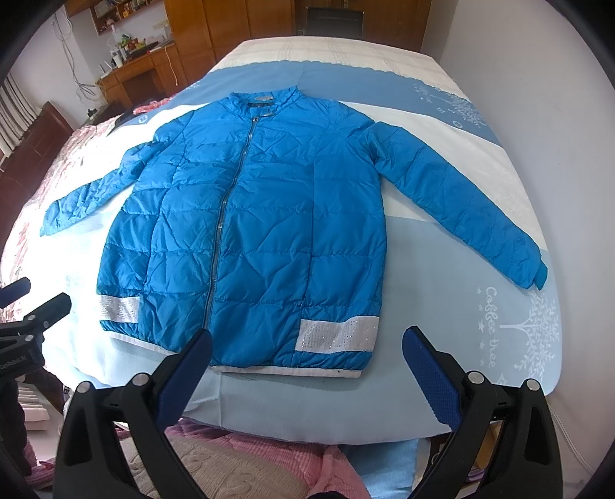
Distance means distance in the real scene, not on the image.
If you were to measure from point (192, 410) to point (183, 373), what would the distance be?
0.678ft

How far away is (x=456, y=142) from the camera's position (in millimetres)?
396

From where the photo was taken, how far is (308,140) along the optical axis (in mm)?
348

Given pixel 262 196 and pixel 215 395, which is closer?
pixel 215 395

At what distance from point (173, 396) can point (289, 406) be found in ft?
0.61

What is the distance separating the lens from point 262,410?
8.37 inches

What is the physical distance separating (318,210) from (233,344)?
0.591 ft

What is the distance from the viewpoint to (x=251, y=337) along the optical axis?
0.723ft

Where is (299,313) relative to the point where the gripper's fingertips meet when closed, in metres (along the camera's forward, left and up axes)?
(0.101, 0.009, -0.016)

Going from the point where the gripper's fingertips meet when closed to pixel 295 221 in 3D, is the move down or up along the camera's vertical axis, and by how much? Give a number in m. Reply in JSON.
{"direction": "up", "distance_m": 0.082}

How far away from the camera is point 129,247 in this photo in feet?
0.87

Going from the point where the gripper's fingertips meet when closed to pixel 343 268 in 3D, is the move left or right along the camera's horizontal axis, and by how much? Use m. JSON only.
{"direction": "right", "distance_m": 0.036}

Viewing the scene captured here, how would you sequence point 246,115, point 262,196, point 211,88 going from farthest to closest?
point 211,88 → point 246,115 → point 262,196

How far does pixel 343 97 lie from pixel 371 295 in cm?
46.2

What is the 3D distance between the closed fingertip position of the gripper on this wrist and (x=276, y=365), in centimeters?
11.6

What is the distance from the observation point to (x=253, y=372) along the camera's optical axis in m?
0.22

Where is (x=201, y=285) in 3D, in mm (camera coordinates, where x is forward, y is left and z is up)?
(239, 115, -28)

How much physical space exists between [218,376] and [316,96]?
56.1 cm

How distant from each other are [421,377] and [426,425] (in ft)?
0.66

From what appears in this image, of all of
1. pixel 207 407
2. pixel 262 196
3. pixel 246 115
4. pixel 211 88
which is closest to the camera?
pixel 207 407

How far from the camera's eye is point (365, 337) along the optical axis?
0.710 ft

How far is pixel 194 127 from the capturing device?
375 millimetres

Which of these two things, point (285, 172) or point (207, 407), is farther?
point (285, 172)

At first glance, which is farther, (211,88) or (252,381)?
(211,88)

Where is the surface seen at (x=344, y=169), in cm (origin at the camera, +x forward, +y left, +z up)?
(31.6, -5.2, 12.8)

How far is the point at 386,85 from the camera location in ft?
1.60

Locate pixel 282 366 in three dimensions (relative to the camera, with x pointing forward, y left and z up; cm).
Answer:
(21.6, 2.5, -10.4)
